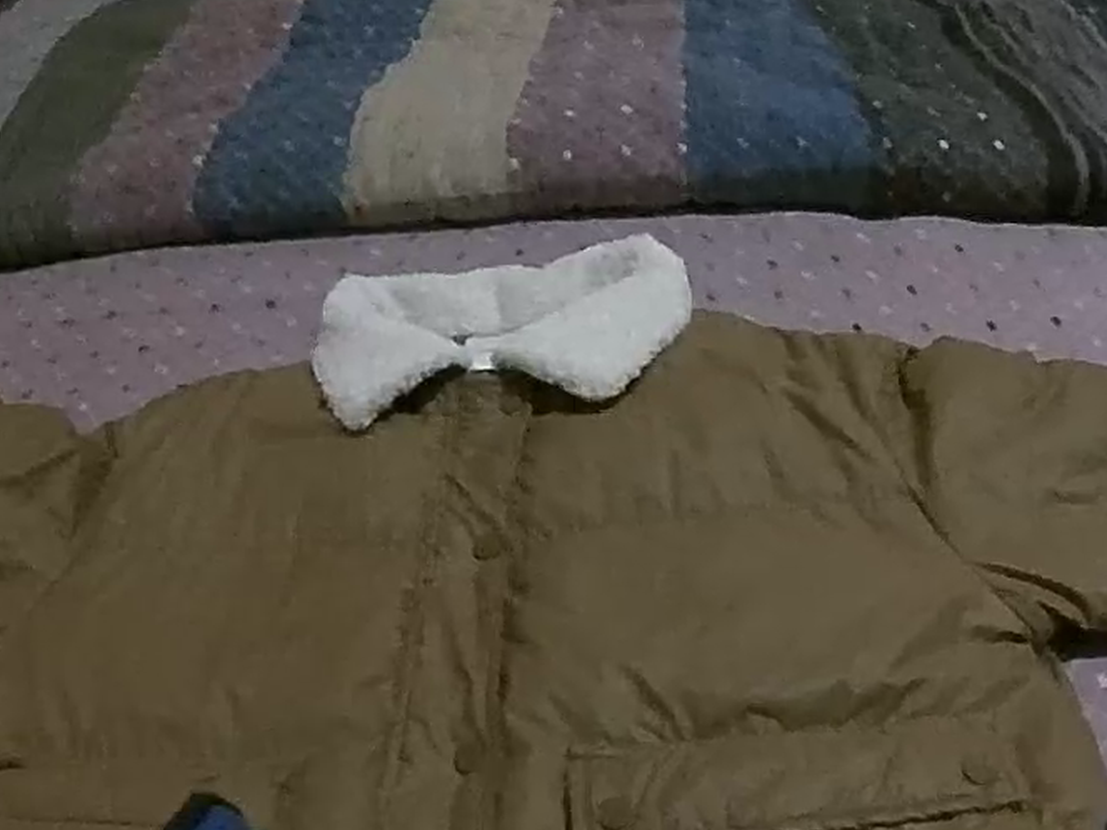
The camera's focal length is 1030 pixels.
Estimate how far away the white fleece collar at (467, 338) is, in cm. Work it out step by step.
Actual size ~ 26.1 cm
Endpoints: (314, 360), (690, 307)
Size in the image = sqrt((690 - 314)**2 + (360 - 307)**2) = 380 px
Depth = focal length * actual size / size in the image = 1030 * 26.1 / 380 = 70.7 cm
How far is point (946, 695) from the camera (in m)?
0.470
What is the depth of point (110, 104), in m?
0.988
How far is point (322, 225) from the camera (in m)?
0.911
